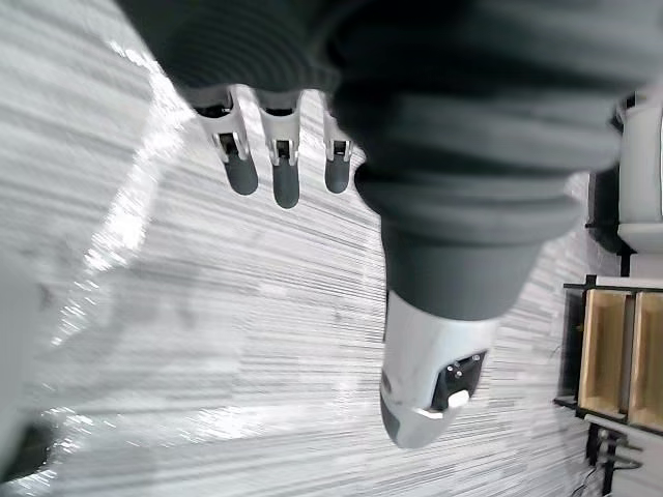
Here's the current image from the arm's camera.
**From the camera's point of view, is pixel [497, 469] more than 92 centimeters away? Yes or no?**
yes

